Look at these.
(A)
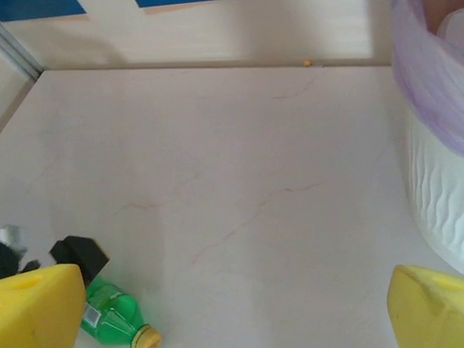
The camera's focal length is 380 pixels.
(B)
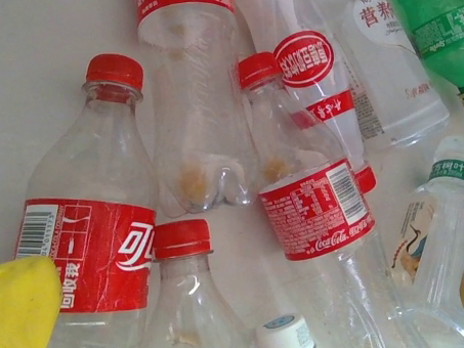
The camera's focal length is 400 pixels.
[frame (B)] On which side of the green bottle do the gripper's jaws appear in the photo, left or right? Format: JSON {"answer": "left"}
